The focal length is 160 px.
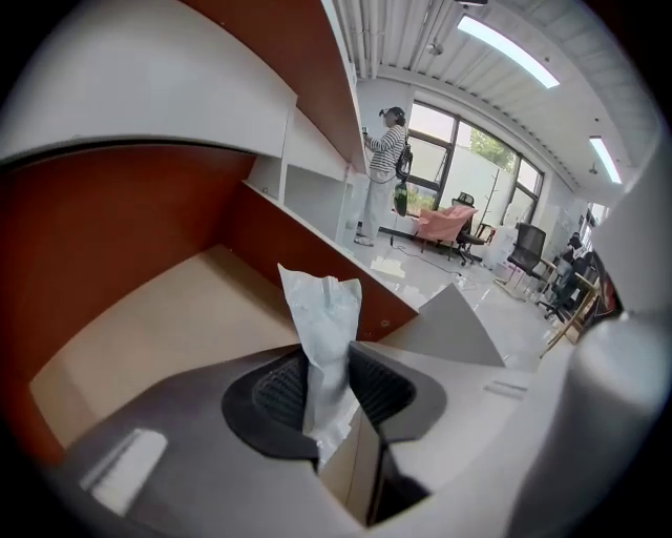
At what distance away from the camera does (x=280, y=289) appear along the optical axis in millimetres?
214

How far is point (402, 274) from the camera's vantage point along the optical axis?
1540 mm

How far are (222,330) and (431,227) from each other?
265.2cm

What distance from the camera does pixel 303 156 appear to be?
223 mm

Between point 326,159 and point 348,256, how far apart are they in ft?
0.916

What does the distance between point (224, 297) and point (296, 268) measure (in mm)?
91

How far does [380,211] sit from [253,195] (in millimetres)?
1784

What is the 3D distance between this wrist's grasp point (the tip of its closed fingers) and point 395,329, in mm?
127

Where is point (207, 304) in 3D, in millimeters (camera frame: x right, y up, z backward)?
(-130, -38, -137)

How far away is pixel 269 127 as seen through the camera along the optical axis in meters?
0.111

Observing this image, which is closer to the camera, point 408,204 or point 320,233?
point 320,233

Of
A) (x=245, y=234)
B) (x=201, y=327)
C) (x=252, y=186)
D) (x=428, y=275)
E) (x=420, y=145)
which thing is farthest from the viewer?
(x=420, y=145)

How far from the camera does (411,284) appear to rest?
141.5cm

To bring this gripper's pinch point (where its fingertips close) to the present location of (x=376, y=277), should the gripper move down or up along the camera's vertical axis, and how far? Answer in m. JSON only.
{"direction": "up", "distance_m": 0.042}

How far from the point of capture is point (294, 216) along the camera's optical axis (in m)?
0.168

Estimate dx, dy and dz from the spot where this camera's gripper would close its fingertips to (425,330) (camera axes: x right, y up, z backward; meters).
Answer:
(0.099, -0.020, -0.055)

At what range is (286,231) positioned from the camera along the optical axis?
6.84 inches

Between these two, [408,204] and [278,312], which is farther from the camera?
[408,204]

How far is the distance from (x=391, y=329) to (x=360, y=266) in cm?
10.4

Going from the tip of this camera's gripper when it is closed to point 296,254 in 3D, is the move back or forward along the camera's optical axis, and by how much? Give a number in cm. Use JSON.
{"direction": "forward", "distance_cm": 7.5}

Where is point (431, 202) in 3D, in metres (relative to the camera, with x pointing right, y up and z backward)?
(1.912, 1.291, -2.734)

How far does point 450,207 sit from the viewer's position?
7.636 ft

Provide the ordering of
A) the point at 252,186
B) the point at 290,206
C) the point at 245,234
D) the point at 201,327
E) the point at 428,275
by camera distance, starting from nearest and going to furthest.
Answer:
1. the point at 201,327
2. the point at 252,186
3. the point at 245,234
4. the point at 290,206
5. the point at 428,275

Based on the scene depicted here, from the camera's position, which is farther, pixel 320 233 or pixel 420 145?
pixel 420 145

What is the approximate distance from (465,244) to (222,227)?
10.712 ft

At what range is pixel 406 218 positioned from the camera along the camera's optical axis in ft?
8.680

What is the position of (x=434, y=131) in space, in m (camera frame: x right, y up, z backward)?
(1.843, 2.502, -2.112)
